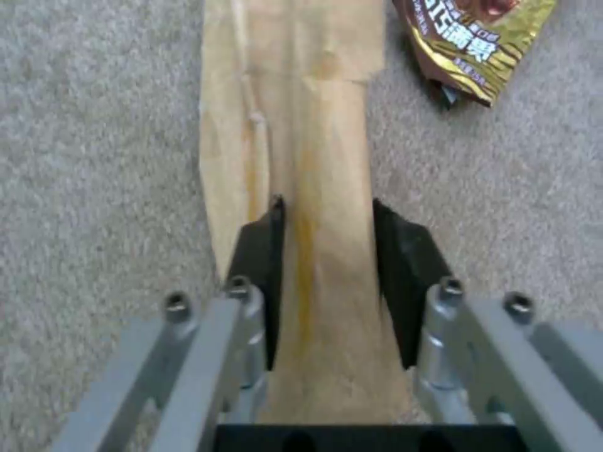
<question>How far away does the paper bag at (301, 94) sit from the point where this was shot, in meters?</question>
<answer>0.129</answer>
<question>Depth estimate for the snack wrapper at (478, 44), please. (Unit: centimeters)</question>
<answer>18.7</answer>
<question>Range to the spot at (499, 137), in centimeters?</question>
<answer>18.1</answer>
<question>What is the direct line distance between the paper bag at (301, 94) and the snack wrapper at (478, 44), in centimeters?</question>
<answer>12.9</answer>
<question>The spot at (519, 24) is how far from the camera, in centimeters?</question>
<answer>19.1</answer>
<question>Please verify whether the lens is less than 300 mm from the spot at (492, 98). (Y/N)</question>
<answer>Y</answer>
